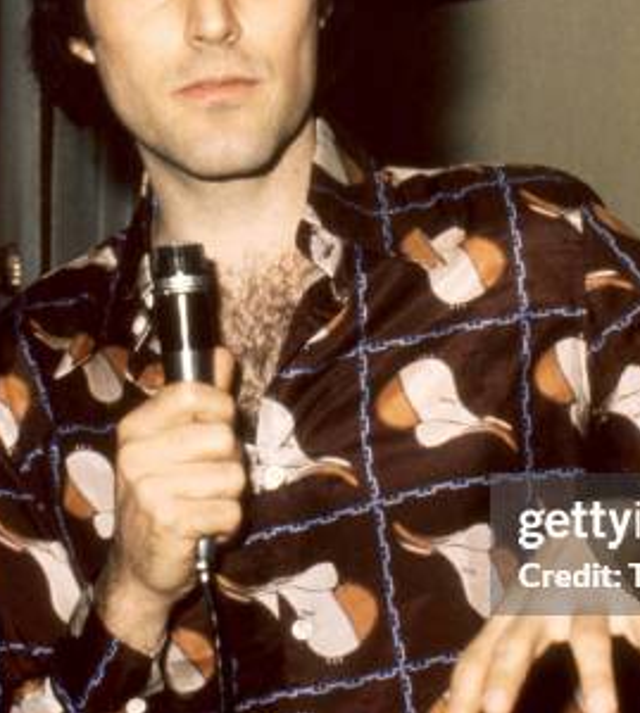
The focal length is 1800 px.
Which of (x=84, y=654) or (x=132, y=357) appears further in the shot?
(x=132, y=357)

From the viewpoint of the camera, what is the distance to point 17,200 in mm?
2473

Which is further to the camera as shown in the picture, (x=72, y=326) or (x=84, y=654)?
(x=72, y=326)

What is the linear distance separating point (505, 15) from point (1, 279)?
1666 millimetres

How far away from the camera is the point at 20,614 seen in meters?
1.32

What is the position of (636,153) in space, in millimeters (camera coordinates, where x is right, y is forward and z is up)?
(616, 3479, 396)

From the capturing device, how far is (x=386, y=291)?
135 cm

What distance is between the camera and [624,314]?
128cm

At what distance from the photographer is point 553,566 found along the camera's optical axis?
1037 mm

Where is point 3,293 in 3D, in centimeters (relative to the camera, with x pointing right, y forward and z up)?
(-44, 252, 9)

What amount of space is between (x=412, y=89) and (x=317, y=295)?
282 centimetres

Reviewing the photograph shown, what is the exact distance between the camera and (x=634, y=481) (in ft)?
4.08

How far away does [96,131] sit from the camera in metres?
2.06

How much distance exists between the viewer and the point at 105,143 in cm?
208

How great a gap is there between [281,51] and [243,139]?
77mm

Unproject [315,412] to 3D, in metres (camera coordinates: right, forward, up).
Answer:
(0.00, 1.32, -0.04)

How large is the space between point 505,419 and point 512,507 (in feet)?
0.22

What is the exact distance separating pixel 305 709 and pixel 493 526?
182mm

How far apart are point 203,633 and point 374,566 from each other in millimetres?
133

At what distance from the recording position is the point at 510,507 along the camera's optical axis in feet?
4.19
